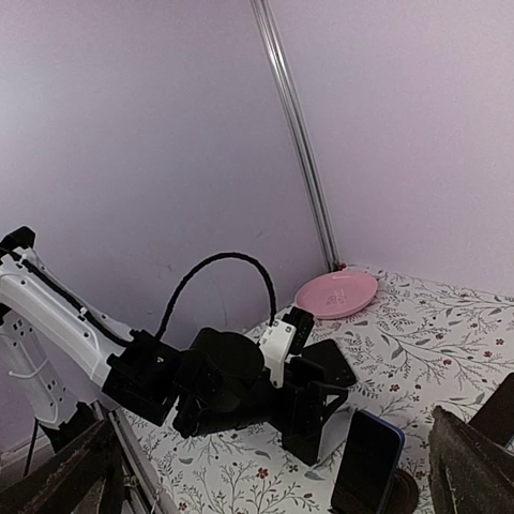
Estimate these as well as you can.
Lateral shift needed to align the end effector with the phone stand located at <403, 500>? Maybe 16.0 centimeters to the right.
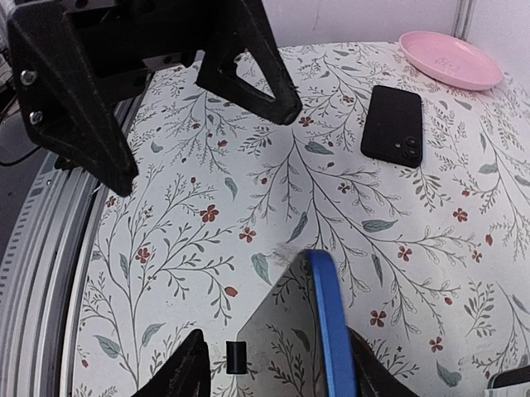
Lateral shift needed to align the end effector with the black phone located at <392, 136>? Maybe 14.4 centimeters to the right.
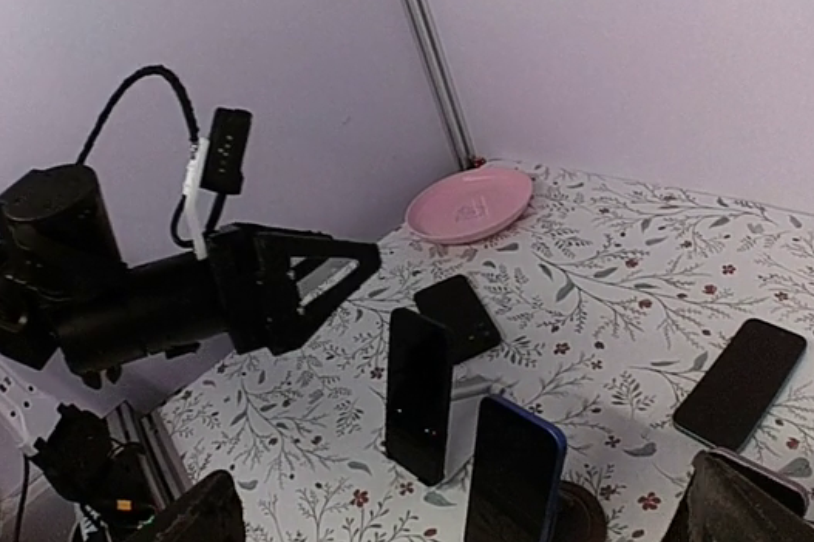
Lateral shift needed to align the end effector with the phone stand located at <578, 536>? Maybe 8.9 centimeters to the right.
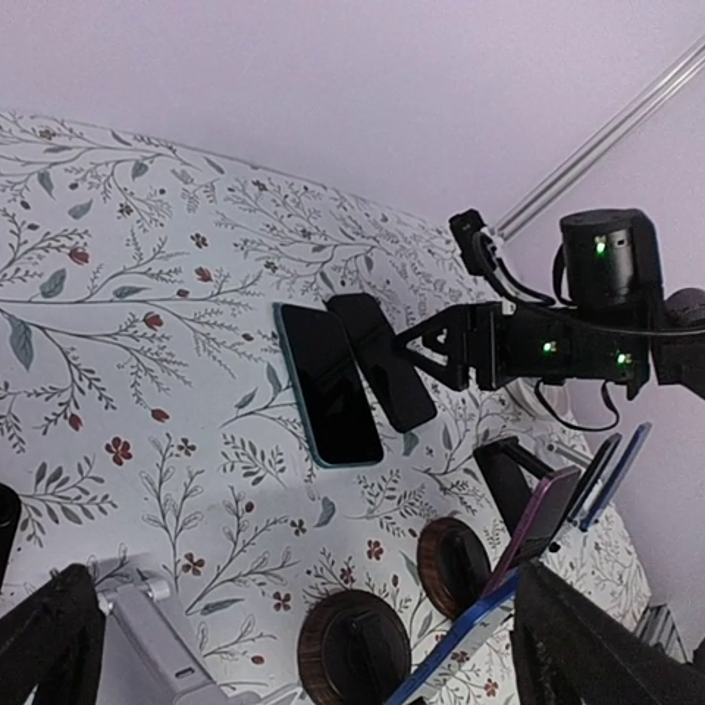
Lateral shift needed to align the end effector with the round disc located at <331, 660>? Maybe 1.5 centimeters to the right.
